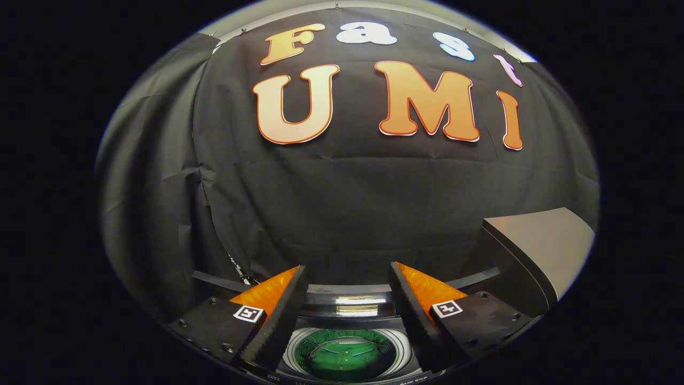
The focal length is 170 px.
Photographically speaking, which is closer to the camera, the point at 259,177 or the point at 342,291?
the point at 342,291

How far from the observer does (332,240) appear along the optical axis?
0.692 m

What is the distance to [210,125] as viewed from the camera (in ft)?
1.711

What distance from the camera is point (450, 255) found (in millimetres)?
649

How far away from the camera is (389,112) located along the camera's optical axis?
0.490m

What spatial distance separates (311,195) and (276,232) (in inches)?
11.07

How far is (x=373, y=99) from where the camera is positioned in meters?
0.482

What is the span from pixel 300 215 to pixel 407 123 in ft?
1.834

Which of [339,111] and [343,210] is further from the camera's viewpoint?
[343,210]

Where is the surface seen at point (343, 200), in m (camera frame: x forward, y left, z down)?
(0.626, 0.013, 0.024)

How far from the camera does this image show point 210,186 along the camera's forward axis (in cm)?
55.4

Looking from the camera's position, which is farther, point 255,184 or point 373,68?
point 255,184

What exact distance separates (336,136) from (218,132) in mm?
535

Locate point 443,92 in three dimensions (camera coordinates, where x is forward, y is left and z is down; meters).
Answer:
(0.429, -0.347, -0.422)

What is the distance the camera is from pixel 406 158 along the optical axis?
54.5cm

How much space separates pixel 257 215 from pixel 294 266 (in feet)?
1.149

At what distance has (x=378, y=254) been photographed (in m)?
0.687

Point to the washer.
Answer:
[348, 320]
